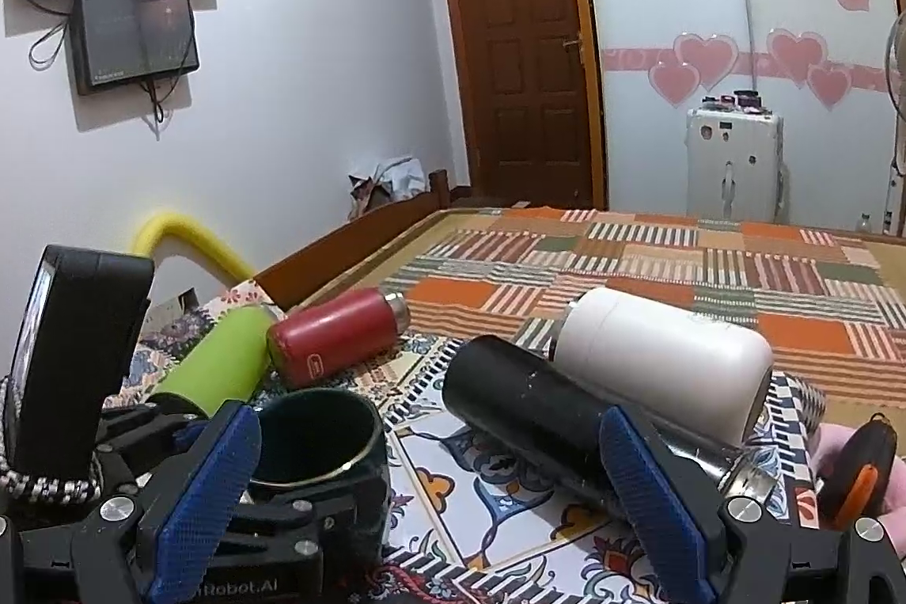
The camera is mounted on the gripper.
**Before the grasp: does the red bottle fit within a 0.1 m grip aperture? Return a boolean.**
true

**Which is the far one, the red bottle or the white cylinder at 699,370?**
the red bottle

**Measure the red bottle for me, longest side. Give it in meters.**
0.131 m

